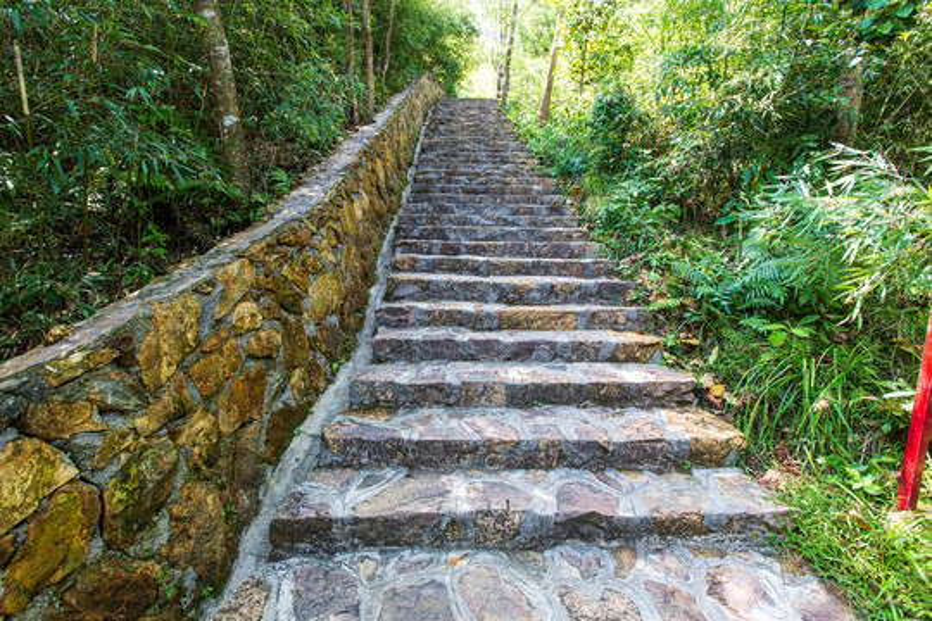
| the weathered rock at (138,490) maximum length | 0.4 metres |
| distance from camera to the weathered rock at (138,490) | 1.4 metres |
